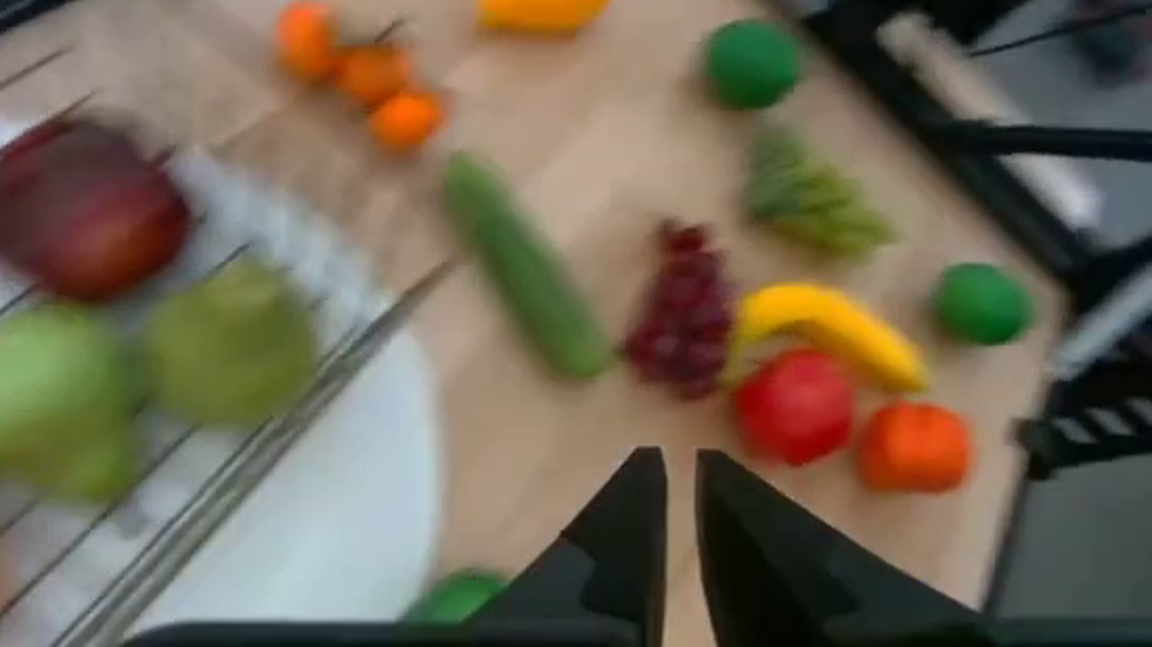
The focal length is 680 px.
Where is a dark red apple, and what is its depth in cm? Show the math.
Pixel: (86, 206)
Edge pixels: (21, 270), (140, 151)
Span in pixels = sqrt((140 - 21)^2 + (270 - 151)^2) = 168 px
Actual span ≈ 7.1 cm
Depth = focal length * actual span / span in pixels = 680 * 7.1 / 168 = 28.7 cm
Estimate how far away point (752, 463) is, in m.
0.478
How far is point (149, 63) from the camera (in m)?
0.389
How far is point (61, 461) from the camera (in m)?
0.281
